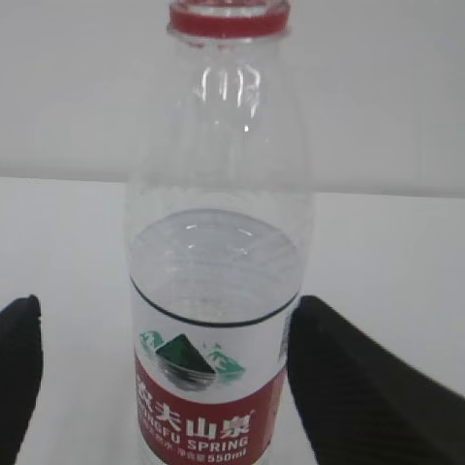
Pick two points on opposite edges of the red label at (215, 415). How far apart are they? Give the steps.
Real span ~ 5.5 cm
Edges: (139, 410), (274, 419)
Span in the image = sqrt((274 - 139)**2 + (419 - 410)**2) = 135 px
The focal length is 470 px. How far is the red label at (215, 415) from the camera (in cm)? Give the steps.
Distance from the camera = focal length * real span / span in the image = 470 * 5.5 / 135 = 19.1 cm
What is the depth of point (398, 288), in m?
0.328
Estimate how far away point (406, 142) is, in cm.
41.2
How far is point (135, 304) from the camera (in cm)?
16.7
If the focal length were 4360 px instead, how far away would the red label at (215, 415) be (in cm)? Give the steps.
Distance from the camera = focal length * real span / span in the image = 4360 * 5.5 / 135 = 177.6 cm
